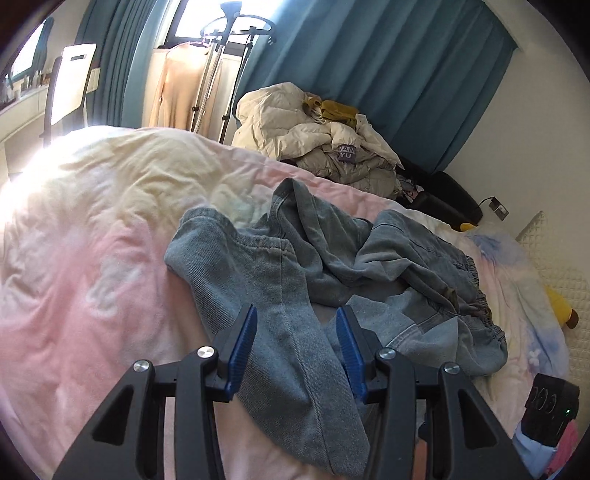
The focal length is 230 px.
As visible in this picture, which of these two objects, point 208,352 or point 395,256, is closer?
point 208,352

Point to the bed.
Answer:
[92,240]

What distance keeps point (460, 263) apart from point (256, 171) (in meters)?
0.61

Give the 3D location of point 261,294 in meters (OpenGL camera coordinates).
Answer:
(-0.035, -0.045, -0.240)

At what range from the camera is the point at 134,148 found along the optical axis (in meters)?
0.31

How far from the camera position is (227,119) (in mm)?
981

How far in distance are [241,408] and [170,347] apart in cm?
9.0

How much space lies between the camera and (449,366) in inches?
2.53

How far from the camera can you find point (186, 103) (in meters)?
0.92

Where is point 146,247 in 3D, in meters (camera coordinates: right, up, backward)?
(-0.179, 0.005, -0.231)

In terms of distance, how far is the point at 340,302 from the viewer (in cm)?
31.0

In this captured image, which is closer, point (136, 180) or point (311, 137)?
point (136, 180)

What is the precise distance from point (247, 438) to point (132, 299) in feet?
0.58

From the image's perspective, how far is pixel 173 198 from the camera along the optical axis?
0.29m

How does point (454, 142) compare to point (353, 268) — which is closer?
point (353, 268)

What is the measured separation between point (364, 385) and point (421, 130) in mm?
1857

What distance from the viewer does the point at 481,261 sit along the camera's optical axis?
70.0 cm

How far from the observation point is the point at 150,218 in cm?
25.5
